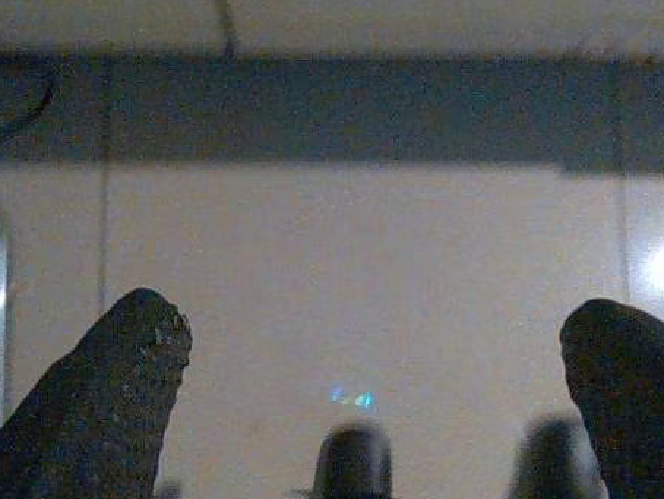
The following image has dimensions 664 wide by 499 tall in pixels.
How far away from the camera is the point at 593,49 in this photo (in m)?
0.587

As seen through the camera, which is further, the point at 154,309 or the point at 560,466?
the point at 560,466

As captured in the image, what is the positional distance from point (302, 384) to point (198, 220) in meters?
0.205

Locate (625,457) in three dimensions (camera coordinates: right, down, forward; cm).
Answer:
(4.2, 3.0, 8.1)

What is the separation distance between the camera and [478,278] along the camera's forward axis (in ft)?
2.044

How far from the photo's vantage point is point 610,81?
65.8 centimetres

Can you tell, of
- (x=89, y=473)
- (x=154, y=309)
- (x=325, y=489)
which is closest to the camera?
(x=89, y=473)

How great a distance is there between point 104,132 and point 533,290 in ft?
1.597

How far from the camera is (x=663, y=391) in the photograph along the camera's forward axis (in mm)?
75

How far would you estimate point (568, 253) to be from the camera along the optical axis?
632 millimetres

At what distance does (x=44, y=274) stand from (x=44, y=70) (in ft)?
0.721

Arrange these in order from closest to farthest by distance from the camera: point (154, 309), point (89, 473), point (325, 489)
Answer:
point (89, 473), point (154, 309), point (325, 489)

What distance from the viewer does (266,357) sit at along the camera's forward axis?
60.2cm

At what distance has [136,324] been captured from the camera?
0.286ft

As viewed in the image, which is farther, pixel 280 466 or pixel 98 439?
pixel 280 466

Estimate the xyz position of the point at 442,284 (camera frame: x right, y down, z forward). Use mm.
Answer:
(116, 39, 620)

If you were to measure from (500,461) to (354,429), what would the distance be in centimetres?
15.5

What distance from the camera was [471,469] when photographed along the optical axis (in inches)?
23.20

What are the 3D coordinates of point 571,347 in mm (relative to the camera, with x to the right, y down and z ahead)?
(41, 17, 100)

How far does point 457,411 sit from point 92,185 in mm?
450

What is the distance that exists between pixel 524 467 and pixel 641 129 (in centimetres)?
38.9

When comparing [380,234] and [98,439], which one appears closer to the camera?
[98,439]

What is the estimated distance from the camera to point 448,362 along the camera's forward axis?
0.607 meters
